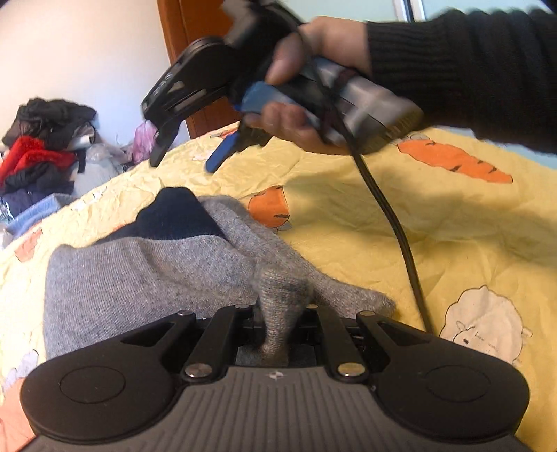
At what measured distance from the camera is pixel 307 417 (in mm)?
44

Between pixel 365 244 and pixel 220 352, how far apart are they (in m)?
0.161

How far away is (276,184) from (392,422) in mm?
295

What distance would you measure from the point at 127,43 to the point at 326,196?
232.9 centimetres

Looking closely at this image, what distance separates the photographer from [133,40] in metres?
1.485

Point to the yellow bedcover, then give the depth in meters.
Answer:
(435, 236), 0.189 meters

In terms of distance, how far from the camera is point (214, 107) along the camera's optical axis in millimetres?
2098

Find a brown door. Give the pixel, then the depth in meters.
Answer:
(181,22), 1.587 meters

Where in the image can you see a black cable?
[400,236]

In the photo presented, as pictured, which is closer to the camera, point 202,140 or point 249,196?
point 249,196

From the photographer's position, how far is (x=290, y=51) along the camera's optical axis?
5.57 inches

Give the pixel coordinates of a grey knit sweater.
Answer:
[139,275]

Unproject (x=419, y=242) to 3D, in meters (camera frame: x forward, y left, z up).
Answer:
(0.188, -0.116, -0.009)

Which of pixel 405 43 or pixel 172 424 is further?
pixel 405 43

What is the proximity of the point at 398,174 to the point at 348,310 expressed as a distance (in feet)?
0.734

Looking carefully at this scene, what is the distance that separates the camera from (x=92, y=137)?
1.472m

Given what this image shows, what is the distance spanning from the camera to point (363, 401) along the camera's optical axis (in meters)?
0.047

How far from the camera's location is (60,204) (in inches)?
24.67

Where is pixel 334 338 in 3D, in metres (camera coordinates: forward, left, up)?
(0.076, -0.019, -0.034)

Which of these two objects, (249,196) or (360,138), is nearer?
(360,138)

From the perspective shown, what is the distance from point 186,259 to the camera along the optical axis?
0.155 m
